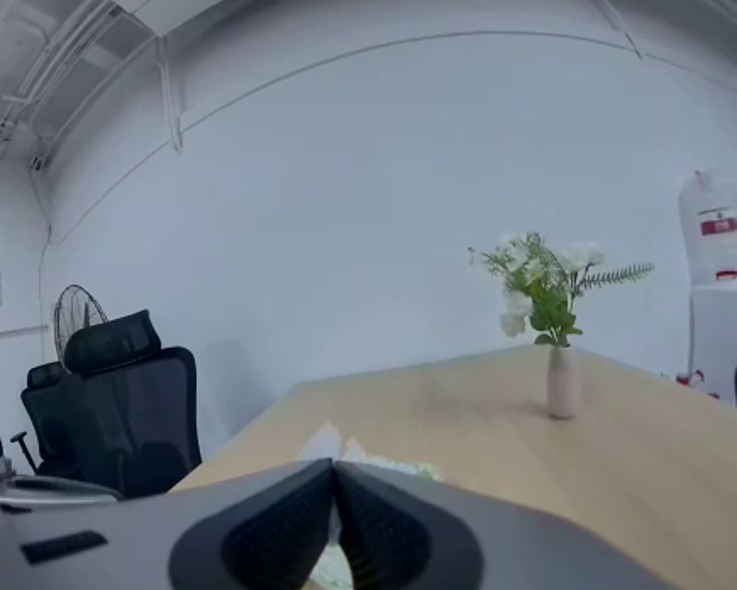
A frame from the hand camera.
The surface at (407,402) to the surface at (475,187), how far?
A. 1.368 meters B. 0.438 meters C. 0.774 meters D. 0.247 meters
C
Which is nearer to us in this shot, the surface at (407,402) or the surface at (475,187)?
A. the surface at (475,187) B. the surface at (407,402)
B
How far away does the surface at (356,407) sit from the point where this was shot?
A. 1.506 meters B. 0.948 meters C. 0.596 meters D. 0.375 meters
C
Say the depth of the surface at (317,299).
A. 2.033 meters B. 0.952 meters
B
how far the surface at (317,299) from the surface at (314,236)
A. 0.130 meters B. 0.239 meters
B
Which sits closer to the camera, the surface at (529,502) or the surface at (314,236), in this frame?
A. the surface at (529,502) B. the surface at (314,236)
A
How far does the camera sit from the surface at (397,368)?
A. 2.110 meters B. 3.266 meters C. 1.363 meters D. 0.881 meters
D
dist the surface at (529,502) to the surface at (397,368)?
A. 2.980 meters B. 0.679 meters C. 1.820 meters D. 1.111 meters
B
